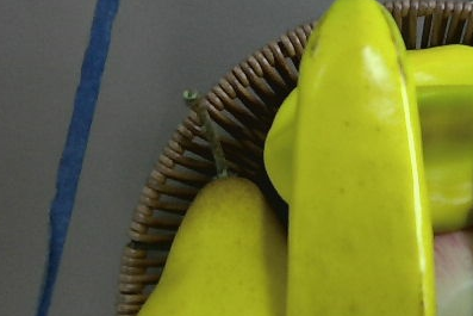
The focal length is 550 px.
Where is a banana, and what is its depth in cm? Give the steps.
Position in the image: (360, 240)
Endpoints: (292, 192), (424, 192)
Span in pixels = 424 - 292 = 132 px
True span ≈ 3.3 cm
Depth = focal length × true span / span in pixels = 550 × 3.3 / 132 = 13.8 cm
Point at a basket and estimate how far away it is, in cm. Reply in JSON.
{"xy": [246, 99], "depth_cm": 21.0}
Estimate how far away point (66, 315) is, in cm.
24.2
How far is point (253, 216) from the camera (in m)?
0.192
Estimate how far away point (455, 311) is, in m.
0.167
